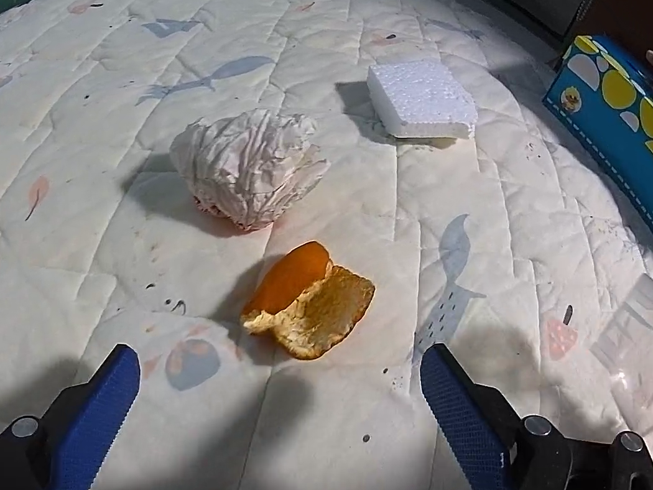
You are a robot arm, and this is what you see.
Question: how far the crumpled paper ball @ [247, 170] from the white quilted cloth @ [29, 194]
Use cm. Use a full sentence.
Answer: The distance from the crumpled paper ball @ [247, 170] to the white quilted cloth @ [29, 194] is 12.9 cm.

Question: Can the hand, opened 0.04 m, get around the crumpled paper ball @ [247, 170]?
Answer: Nope

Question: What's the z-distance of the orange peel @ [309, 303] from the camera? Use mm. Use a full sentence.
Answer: The orange peel @ [309, 303] is at a depth of 148 mm.

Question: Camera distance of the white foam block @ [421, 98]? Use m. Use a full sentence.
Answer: The depth of the white foam block @ [421, 98] is 0.215 m.

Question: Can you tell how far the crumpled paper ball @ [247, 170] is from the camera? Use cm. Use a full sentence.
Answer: From the lens, the crumpled paper ball @ [247, 170] is about 14.9 cm away.

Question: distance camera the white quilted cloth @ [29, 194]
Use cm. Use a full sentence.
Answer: Relative to the camera, the white quilted cloth @ [29, 194] sits at a depth of 18.0 cm.

